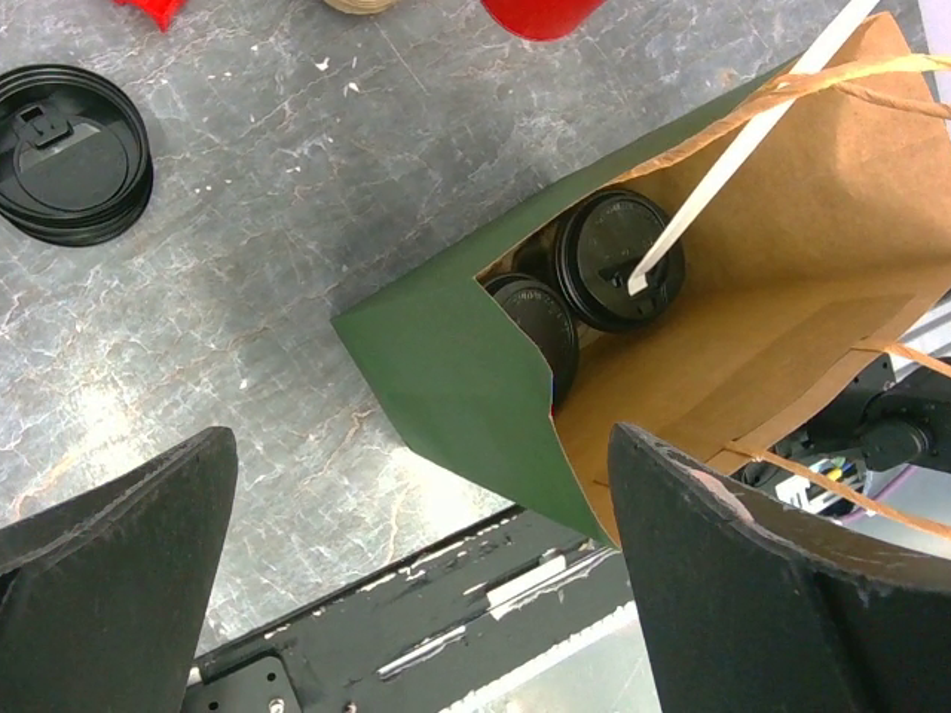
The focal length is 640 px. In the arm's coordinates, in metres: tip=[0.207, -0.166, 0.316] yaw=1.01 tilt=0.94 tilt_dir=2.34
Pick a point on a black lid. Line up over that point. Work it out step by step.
Black lid: pixel (57, 144)
Spot straight below the gripper: (286, 392)
Offset right in the picture ≈ -0.132 m
Offset up in the picture ≈ 0.144 m
Picture right, in the arm's axes = (cos(yaw), sin(yaw)) = (cos(1.01), sin(1.01)) = (0.532, 0.847)
Picture up, in the arm's axes = (-sin(yaw), cos(yaw)) = (-0.847, 0.532)
Move = offset right × picture right + offset up × picture up = -0.132 × (0.532, 0.847) + 0.144 × (-0.847, 0.532) = (-0.192, -0.035) m
New position = tip + move = (0.207, -0.166) + (-0.192, -0.035) = (0.015, -0.201) m
Length of the move = √((-0.192)² + (-0.035)²) = 0.195 m
Lined up before the move (within 0.02 m)? 0.195 ≥ 0.02, so no
